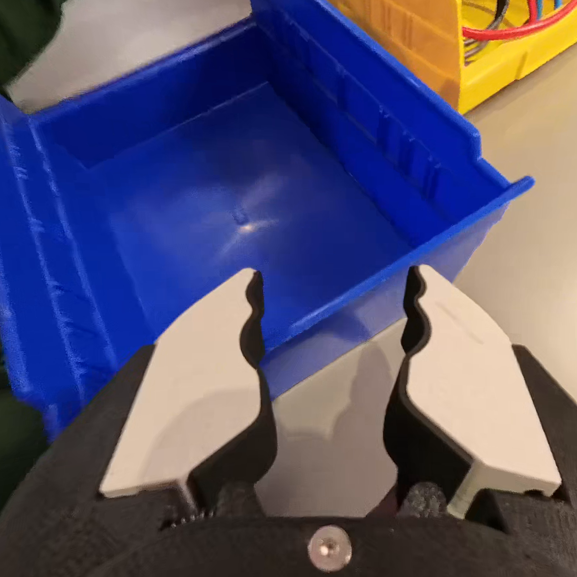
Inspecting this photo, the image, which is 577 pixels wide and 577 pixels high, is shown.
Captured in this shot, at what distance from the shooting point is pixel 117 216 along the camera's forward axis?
0.32 meters

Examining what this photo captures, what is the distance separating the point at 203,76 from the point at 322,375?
0.27 m

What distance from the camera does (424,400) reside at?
7.2cm

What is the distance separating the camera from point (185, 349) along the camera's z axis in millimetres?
94

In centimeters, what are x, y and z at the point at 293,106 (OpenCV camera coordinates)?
(0.9, -16.2, 33.2)

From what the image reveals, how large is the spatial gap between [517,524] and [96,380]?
0.18 metres

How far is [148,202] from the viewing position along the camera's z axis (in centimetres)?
32.1

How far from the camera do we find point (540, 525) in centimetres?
5.0

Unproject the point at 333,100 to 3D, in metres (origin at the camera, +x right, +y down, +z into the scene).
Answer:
(0.035, -0.133, 0.261)

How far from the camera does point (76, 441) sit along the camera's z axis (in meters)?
0.07

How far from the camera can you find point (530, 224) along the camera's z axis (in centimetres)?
23.7

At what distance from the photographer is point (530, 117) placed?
0.28m

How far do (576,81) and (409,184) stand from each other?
0.21 metres

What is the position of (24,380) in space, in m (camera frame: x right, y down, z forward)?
(-0.095, 0.035, 0.151)

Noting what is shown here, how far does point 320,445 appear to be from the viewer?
210mm
